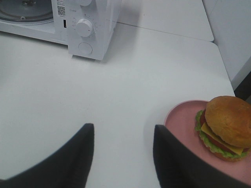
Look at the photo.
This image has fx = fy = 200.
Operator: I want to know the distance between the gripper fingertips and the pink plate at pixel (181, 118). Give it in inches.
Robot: 13.3
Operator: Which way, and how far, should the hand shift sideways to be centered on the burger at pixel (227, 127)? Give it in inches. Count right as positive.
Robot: 7.4
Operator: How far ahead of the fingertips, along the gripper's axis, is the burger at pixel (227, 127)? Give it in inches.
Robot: 8.0
